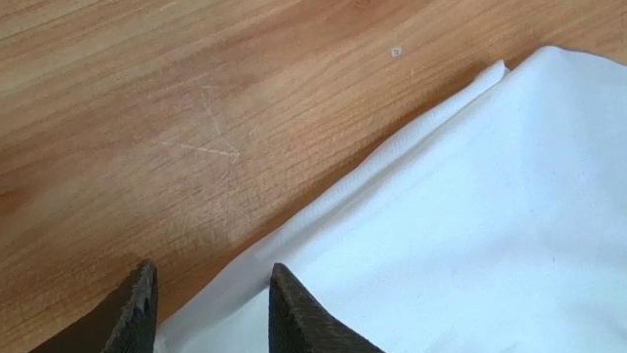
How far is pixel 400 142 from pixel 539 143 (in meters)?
0.05

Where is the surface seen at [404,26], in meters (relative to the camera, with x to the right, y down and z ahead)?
(0.023, -0.040, 0.176)

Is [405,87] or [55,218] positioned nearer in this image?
[55,218]

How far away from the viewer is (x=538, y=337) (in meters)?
0.20

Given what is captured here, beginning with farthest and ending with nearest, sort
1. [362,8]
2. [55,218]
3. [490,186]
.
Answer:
[490,186], [362,8], [55,218]

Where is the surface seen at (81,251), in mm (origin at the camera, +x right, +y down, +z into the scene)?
(-54, 17, 141)

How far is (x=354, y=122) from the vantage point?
0.562 ft

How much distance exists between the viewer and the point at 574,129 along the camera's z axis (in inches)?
8.03

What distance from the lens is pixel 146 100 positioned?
0.476ft

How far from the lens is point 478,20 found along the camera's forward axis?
18.7 cm

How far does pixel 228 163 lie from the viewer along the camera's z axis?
0.511 feet

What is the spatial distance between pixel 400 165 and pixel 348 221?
22 mm

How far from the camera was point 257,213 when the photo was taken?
0.16 metres

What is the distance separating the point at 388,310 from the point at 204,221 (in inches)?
2.34

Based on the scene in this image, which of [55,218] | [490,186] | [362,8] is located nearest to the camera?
[55,218]

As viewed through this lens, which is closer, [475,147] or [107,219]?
[107,219]

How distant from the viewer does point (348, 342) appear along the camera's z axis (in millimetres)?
101

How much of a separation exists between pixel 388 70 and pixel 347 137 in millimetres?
21

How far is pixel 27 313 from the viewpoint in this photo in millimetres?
136

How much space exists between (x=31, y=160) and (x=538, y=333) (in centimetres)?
15.7

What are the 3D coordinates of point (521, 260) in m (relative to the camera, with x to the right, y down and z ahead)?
(0.060, 0.025, 0.198)

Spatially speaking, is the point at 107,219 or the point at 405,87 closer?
the point at 107,219

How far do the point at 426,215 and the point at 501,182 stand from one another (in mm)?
27
